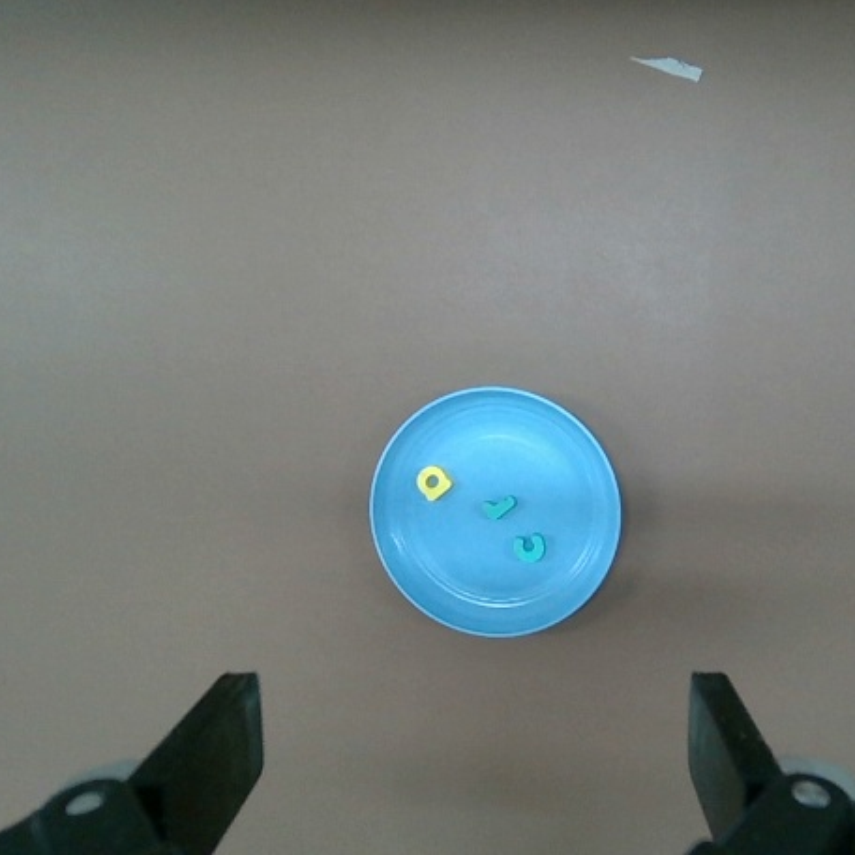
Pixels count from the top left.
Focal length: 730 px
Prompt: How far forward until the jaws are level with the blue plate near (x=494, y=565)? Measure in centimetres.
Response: approx. 41.9 centimetres

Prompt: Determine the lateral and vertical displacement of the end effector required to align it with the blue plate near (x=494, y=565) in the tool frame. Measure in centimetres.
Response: 1.4 centimetres to the left, 9.8 centimetres down

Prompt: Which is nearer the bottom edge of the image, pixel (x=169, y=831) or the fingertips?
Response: pixel (x=169, y=831)

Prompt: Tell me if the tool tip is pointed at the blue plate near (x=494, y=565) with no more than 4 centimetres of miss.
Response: no

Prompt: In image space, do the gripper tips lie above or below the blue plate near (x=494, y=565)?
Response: below

